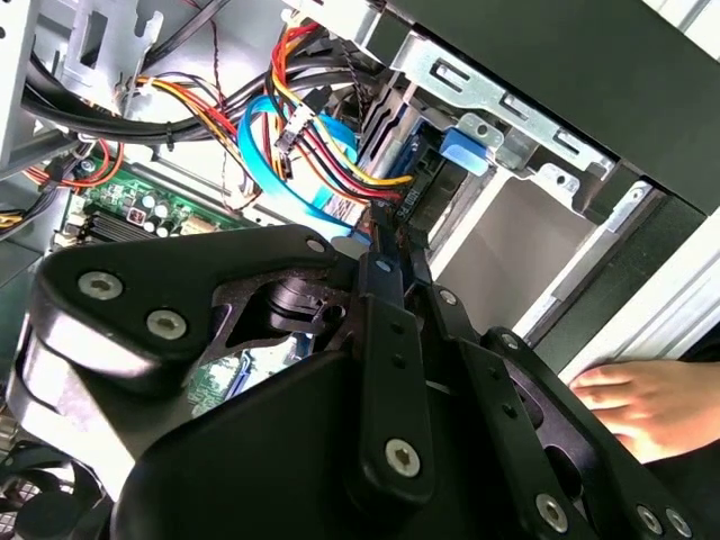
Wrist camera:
the spot at pixel 329,386 distance from viewpoint	80 millimeters
depth to the spot at pixel 390,185	159 millimeters
the spot at pixel 539,208 vs the spot at pixel 703,362 farther	The spot at pixel 703,362
closest between the spot at pixel 385,403 and the spot at pixel 548,296	The spot at pixel 385,403
sensor-to-spot at pixel 92,351 distance	65 millimeters
the spot at pixel 390,185 → the spot at pixel 703,362 length	438 millimeters
